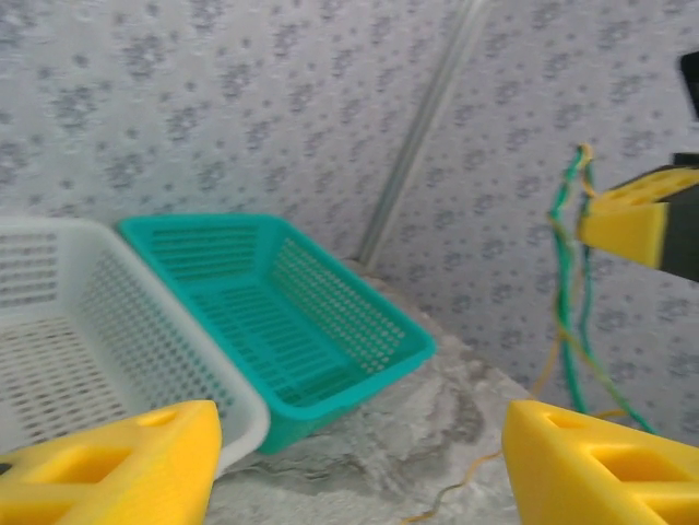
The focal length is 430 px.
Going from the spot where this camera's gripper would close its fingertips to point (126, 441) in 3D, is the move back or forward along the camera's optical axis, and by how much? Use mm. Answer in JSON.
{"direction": "back", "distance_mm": 21}

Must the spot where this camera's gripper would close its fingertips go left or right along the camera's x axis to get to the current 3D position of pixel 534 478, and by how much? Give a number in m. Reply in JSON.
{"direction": "right", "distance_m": 0.032}

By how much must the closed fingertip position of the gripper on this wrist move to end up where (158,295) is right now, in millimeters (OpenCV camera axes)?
(-192, -3, 323)

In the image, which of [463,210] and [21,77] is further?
[463,210]

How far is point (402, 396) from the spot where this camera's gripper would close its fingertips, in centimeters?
52.6

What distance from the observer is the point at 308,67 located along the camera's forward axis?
0.604 m

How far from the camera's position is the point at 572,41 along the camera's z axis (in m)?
0.692

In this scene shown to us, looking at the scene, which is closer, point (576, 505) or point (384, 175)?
point (576, 505)

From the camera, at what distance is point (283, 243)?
0.683 m

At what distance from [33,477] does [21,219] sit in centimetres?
48.5

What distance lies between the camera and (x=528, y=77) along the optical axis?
2.428ft

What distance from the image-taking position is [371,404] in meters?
0.556

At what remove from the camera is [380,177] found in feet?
2.921

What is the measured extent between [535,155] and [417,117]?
241 millimetres

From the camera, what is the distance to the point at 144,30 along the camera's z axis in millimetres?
431

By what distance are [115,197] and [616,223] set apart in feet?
1.668

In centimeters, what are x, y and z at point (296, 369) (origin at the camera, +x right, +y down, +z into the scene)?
(-7.5, 13.7, 55.3)

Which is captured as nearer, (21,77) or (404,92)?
(21,77)

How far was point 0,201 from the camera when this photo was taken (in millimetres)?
420

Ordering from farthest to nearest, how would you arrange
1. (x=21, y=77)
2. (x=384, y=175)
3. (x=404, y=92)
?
(x=384, y=175)
(x=404, y=92)
(x=21, y=77)

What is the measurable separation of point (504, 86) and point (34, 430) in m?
0.817

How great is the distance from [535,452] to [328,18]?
24.83 inches

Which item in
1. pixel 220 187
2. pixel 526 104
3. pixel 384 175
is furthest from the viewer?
pixel 384 175

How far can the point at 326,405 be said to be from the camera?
0.376 meters

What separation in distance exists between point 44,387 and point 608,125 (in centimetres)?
81.9

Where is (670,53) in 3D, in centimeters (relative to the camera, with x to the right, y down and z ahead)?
(46.1, -30.7, 62.0)

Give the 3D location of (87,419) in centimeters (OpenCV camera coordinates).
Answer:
(-24.2, 14.1, 38.4)
